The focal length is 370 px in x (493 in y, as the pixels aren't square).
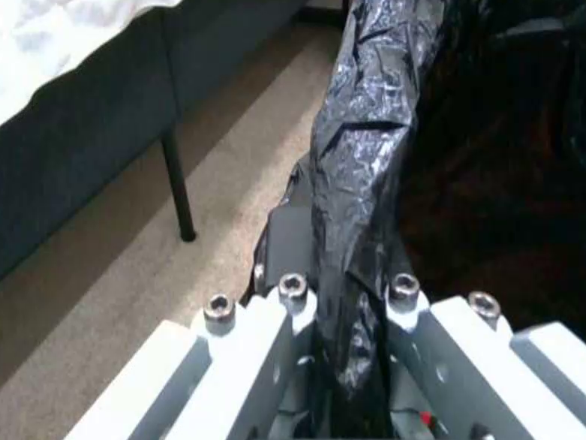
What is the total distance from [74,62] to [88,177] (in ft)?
0.410

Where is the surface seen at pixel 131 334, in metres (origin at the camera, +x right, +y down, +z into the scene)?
(-0.245, 0.130, 0.559)

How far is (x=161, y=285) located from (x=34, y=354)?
0.626 feet

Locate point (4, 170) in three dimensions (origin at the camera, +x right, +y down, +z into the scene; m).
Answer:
(-0.258, -0.034, 0.325)

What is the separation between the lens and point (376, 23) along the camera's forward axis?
0.443 feet

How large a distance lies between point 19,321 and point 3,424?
0.439ft

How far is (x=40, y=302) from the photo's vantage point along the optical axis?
600mm

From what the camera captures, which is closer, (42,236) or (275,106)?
(42,236)

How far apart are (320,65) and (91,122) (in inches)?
33.61

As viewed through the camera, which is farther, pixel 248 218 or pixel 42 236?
pixel 248 218

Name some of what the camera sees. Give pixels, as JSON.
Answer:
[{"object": "black bag", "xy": [395, 103]}]

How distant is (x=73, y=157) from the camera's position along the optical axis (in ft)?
1.281

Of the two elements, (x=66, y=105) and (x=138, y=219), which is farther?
(x=138, y=219)

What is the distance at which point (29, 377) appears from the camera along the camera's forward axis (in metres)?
0.522

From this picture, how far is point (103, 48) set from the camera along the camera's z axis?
38.7cm

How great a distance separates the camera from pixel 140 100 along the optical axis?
0.463m

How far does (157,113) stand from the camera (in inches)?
19.78

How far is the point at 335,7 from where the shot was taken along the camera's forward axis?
1.334 metres
